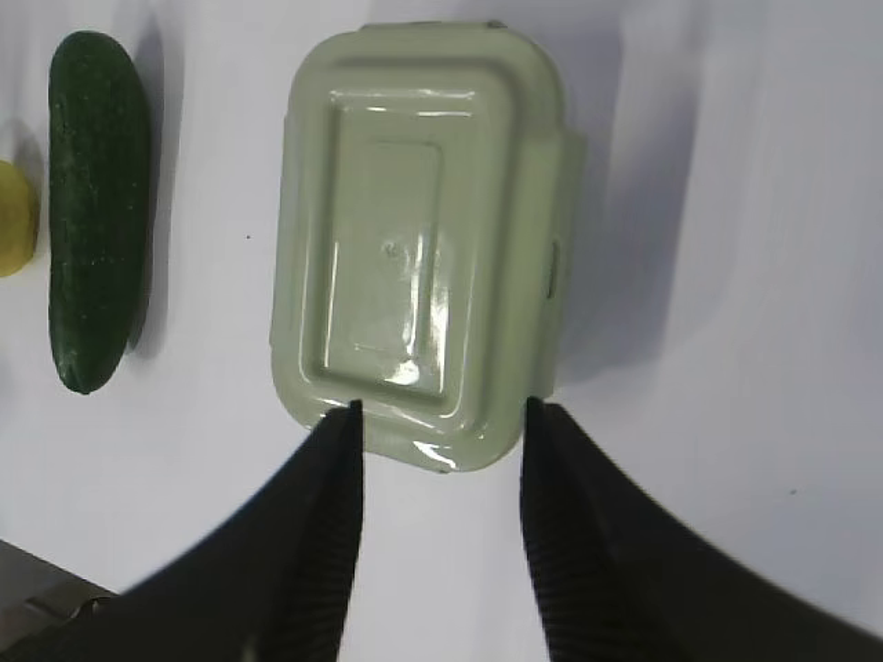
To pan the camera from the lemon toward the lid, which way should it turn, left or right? right
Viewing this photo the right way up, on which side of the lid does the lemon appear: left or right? left
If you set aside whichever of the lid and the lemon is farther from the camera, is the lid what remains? yes
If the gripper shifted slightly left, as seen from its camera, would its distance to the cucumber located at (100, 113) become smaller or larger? smaller
